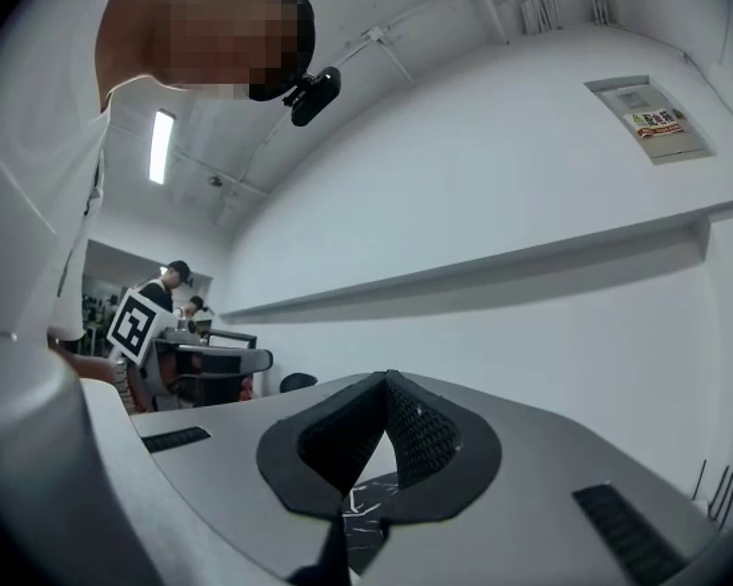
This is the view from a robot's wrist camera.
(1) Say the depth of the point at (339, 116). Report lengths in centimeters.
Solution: It's about 149.6 centimeters away.
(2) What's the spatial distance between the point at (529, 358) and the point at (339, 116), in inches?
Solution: Looks like 89.8 inches.
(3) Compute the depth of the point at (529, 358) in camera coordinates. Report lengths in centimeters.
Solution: 55.2 centimeters from the camera.
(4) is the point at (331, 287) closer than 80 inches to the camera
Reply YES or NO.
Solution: YES
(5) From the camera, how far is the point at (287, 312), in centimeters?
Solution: Approximately 170.0 centimeters.
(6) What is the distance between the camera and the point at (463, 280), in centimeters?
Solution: Roughly 76.9 centimeters.
